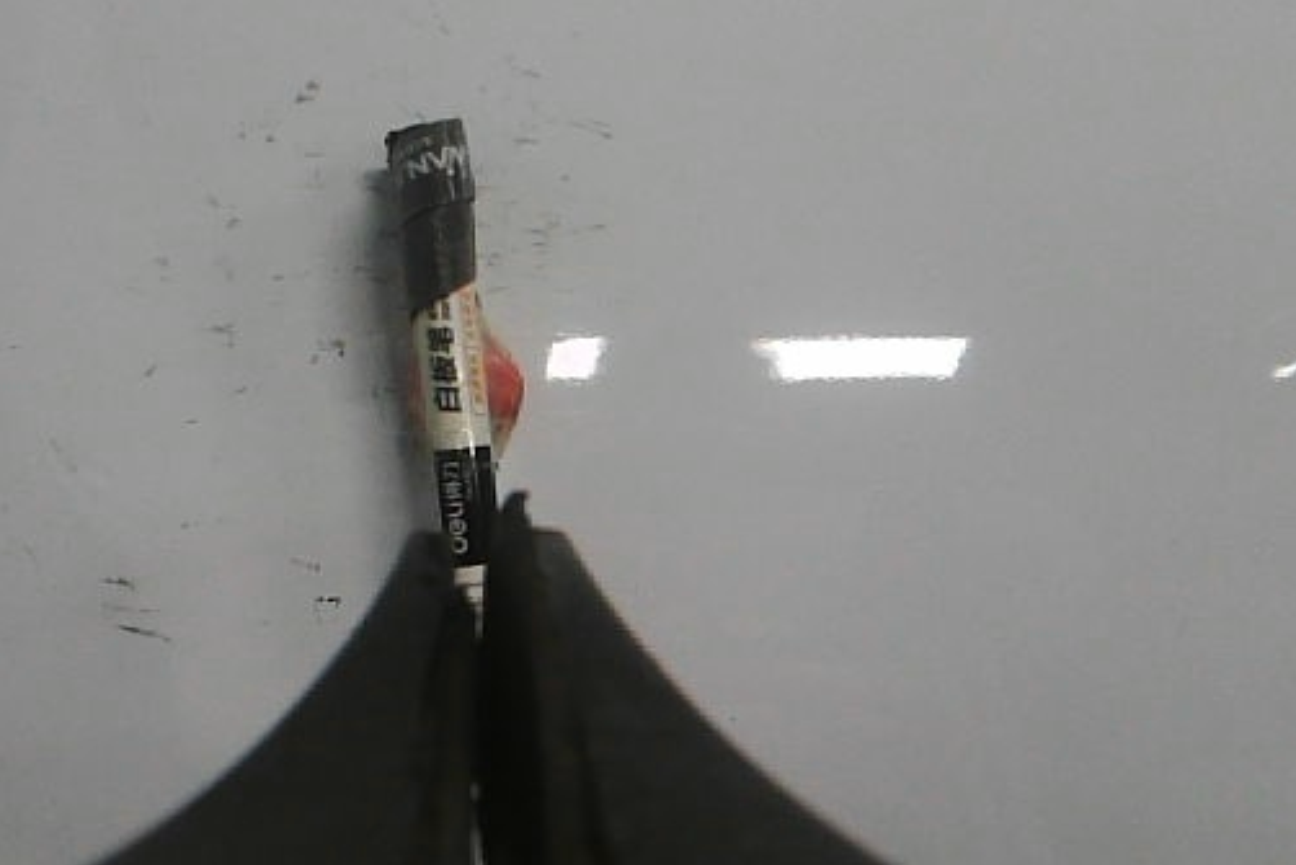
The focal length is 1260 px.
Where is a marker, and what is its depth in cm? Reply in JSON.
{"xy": [429, 169], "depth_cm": 25.9}
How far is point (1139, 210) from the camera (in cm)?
34.5
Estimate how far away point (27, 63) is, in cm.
33.6
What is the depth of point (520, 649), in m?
0.104
